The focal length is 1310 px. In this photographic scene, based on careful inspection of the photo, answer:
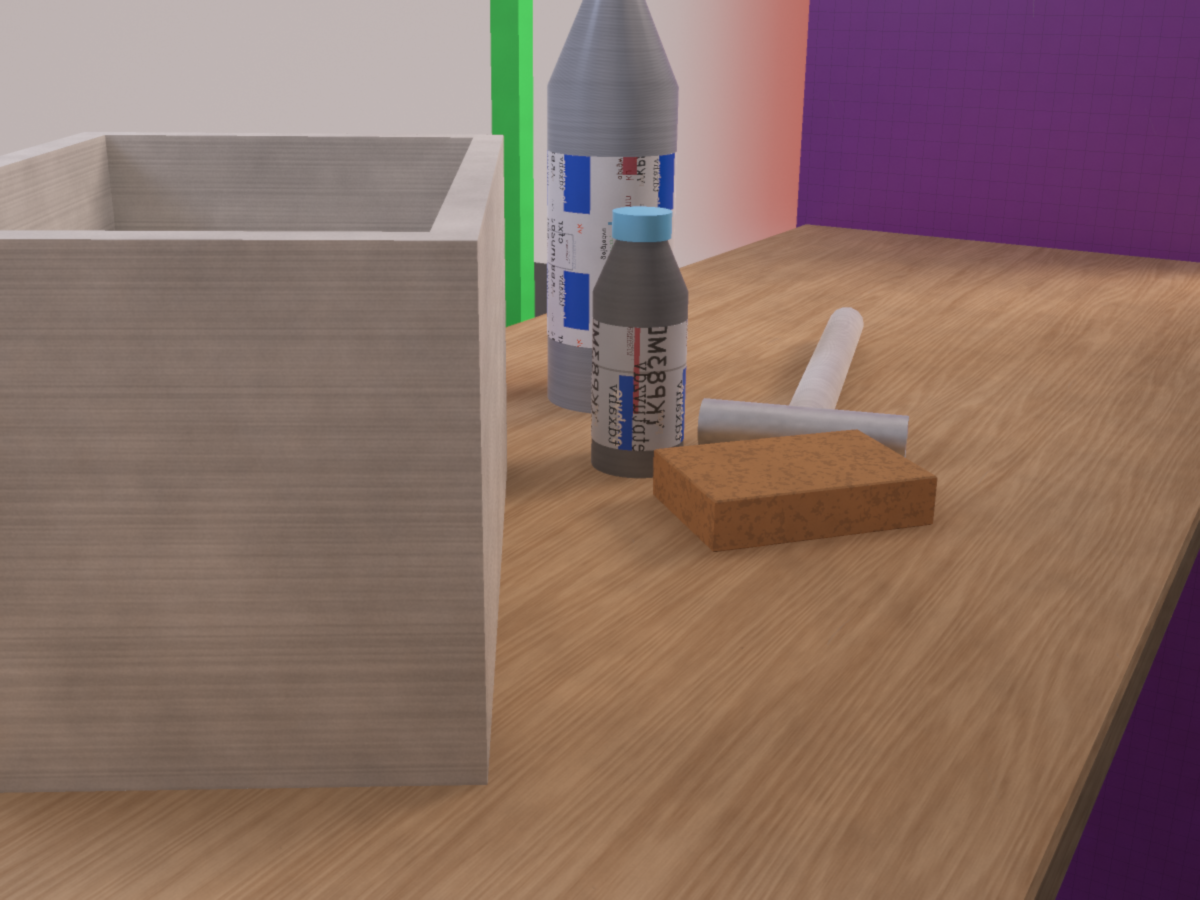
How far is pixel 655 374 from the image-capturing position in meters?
0.658

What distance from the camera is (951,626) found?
0.517m

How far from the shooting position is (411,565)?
0.384 metres

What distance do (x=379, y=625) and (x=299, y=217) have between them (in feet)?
0.996

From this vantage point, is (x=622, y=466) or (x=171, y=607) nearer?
(x=171, y=607)

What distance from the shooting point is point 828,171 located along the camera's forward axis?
1.437 metres

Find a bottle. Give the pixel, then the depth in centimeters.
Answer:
[638,346], 65.2 centimeters

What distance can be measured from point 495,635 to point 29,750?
164mm

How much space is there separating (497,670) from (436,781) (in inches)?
2.99

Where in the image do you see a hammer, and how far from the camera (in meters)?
(807,400), 0.722 meters

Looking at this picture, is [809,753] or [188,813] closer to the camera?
[188,813]

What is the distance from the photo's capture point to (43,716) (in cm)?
39.4

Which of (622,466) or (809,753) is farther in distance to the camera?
(622,466)

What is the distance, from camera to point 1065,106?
1.295 m

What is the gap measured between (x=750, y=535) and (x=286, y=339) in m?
0.282

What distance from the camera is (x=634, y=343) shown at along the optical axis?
652 millimetres

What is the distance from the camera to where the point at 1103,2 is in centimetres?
125.2

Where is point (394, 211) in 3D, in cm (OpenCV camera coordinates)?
(-9.9, -11.5, 63.4)

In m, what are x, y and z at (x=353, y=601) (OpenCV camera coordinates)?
(-0.073, 0.045, 0.387)
